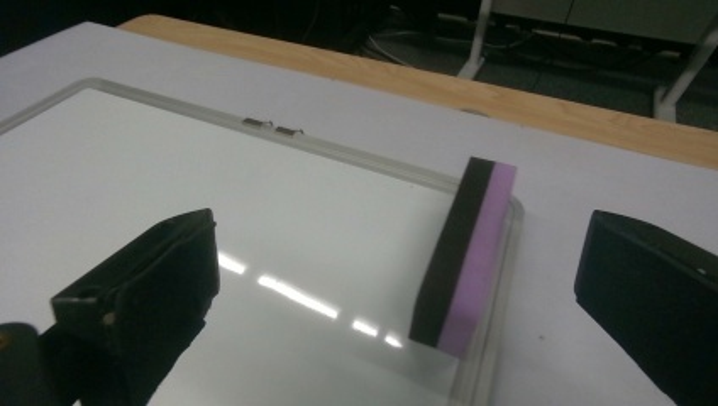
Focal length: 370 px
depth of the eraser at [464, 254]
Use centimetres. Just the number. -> 17.7
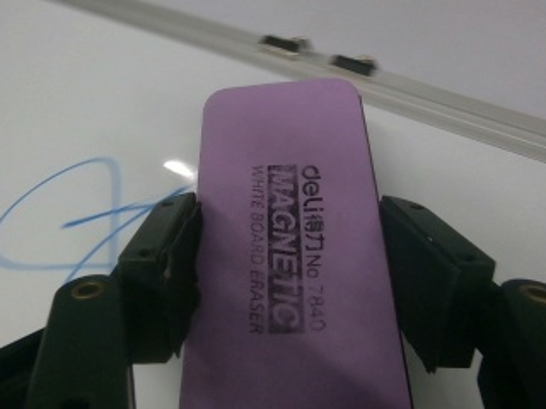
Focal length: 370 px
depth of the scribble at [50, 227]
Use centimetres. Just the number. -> 13.4
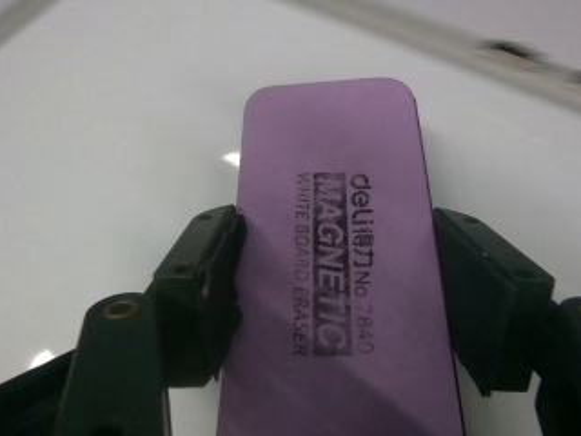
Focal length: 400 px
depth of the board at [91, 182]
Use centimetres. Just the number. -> 14.7
